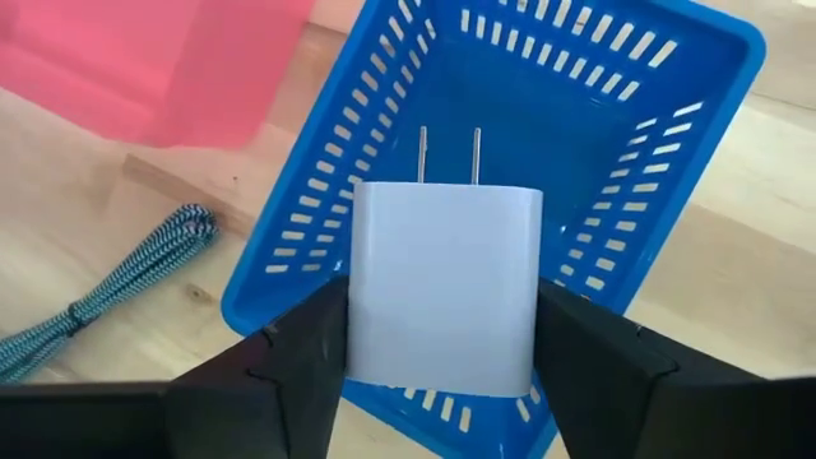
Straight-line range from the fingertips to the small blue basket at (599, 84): 0.11 metres.
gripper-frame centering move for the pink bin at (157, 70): Left by 0.14 metres / up by 0.06 metres.
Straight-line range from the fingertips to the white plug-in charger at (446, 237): 0.03 metres.
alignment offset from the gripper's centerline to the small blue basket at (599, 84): Right by 0.07 metres / up by 0.05 metres.
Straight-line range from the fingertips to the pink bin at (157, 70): 0.19 metres.
